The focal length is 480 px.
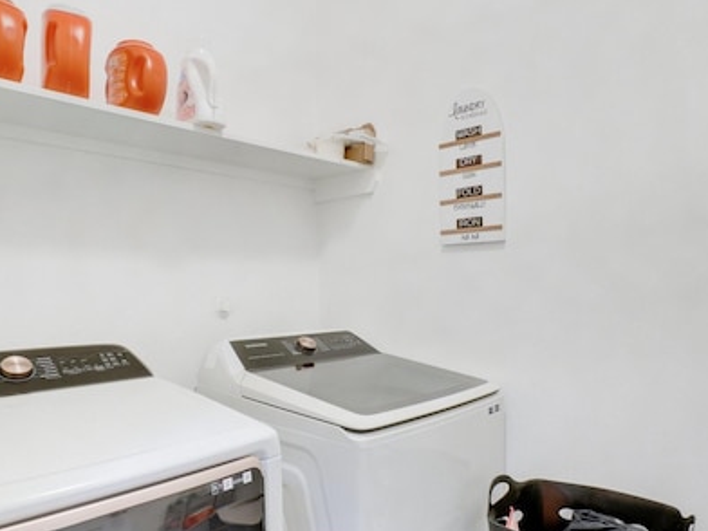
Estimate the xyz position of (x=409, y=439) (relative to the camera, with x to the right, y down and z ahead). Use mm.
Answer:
(139, 446, 1207)

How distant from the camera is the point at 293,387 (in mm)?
1366

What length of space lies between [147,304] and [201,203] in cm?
43

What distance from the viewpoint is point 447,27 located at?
72.8 inches

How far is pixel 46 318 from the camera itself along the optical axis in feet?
4.73

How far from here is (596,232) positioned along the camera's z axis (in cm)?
147

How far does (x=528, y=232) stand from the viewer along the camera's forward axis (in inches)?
63.3

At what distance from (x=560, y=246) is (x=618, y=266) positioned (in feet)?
0.58

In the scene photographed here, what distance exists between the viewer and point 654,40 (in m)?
1.39

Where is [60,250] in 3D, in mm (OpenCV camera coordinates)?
(-914, -44, 1486)

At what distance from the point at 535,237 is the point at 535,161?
0.25 meters

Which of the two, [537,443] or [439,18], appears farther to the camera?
[439,18]

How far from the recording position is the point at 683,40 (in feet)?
4.41

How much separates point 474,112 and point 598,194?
1.71 feet

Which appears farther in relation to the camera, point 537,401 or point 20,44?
point 537,401

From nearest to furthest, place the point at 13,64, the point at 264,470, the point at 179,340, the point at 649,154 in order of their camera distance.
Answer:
the point at 264,470, the point at 13,64, the point at 649,154, the point at 179,340

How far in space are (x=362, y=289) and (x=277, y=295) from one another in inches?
14.6

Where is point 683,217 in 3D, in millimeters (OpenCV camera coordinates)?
(887, -125, 1328)

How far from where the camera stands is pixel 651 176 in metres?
1.38

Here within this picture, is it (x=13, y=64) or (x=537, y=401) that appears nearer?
(x=13, y=64)

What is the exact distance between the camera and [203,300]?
1.82 m

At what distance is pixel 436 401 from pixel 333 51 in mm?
1668

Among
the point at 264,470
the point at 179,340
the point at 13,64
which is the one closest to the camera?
the point at 264,470
